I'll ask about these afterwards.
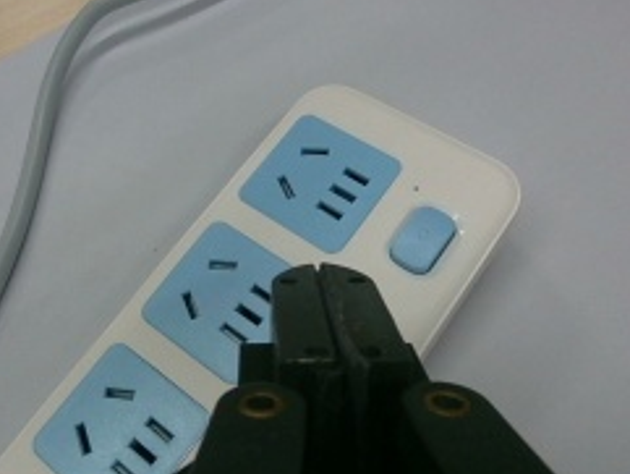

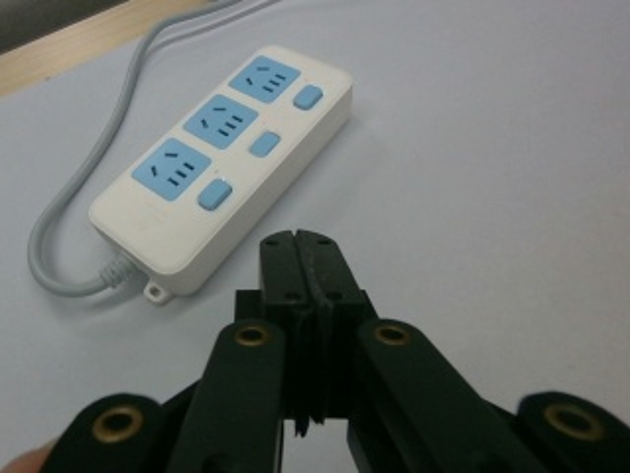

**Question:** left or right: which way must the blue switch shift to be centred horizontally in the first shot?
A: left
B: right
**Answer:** A: left

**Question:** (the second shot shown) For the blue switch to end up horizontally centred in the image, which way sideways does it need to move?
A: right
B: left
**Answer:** A: right

